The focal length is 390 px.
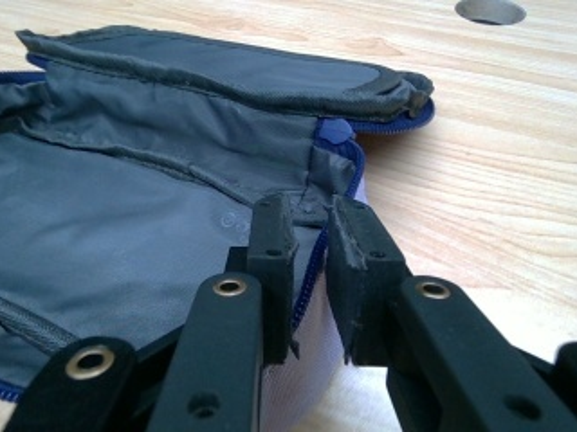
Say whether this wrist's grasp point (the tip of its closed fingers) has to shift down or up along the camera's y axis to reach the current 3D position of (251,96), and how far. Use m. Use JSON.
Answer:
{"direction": "up", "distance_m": 0.056}

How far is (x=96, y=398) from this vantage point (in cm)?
5.2

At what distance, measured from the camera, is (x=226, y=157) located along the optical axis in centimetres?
17.8

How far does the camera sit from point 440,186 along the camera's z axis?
184 millimetres

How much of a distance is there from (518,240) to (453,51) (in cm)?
15.7

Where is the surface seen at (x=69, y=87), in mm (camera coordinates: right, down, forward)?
(-112, -66, 196)

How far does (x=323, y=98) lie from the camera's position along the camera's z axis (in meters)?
0.154

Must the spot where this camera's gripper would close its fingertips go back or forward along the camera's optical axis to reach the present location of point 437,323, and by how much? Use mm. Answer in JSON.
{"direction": "back", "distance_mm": 48}

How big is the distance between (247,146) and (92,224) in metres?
0.073

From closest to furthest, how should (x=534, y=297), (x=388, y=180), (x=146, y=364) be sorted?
(x=146, y=364) < (x=534, y=297) < (x=388, y=180)

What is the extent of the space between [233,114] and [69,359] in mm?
130

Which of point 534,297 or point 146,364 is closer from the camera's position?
point 146,364

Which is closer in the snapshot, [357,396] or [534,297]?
[357,396]

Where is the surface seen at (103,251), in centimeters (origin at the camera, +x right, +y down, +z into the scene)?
(-7.1, 1.3, 14.7)

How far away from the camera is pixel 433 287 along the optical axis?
74 mm

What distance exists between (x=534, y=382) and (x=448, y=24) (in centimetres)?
29.9

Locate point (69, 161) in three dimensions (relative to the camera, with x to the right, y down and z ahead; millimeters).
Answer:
(-107, -27, 188)

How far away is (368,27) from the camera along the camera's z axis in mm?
288

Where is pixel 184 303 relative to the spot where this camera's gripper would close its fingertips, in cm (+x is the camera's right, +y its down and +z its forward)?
(-4.0, 2.3, 1.8)

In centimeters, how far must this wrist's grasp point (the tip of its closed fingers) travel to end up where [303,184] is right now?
5.9

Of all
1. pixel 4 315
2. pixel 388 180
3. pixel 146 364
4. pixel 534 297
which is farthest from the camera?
pixel 388 180

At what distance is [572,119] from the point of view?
21.4 cm

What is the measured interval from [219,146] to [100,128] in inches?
2.70

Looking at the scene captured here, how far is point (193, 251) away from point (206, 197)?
0.031 meters

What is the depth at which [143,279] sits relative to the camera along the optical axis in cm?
13.3

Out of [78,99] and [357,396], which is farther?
[78,99]

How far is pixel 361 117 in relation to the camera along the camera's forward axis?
6.03 inches
